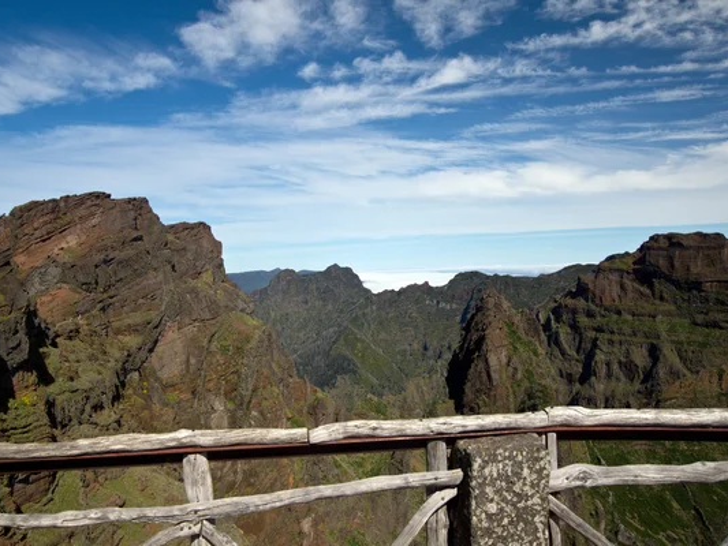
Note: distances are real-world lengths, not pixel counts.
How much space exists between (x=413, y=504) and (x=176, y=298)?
1821 inches

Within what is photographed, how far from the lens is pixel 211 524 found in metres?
4.68

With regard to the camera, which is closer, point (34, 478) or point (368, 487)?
point (368, 487)

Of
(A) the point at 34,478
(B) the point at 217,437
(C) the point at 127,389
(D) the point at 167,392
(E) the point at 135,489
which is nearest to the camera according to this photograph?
(B) the point at 217,437

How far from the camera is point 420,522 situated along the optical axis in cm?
472

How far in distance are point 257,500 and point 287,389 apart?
219ft

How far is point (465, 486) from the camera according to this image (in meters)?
4.75

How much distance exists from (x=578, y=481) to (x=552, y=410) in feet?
2.51

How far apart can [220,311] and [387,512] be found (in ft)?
122

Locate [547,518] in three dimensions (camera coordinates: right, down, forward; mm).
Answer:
(1765, 2371, 4761)

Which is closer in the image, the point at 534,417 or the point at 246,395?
the point at 534,417

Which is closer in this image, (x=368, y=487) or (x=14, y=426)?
(x=368, y=487)

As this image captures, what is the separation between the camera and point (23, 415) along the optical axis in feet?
73.1

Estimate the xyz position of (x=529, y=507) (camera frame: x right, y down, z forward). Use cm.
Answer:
(157, 224, 470)

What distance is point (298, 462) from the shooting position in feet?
184

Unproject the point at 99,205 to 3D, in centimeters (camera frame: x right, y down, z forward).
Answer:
(-2677, -681, 4878)

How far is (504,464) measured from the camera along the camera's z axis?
4.67 metres

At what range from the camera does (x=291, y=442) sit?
472 cm

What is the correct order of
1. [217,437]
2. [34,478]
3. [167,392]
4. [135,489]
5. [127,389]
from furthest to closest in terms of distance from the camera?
[167,392]
[127,389]
[135,489]
[34,478]
[217,437]

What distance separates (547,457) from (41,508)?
23.7 m

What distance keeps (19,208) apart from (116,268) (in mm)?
9410

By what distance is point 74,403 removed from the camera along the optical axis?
28.4 meters

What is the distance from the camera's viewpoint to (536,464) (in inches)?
185
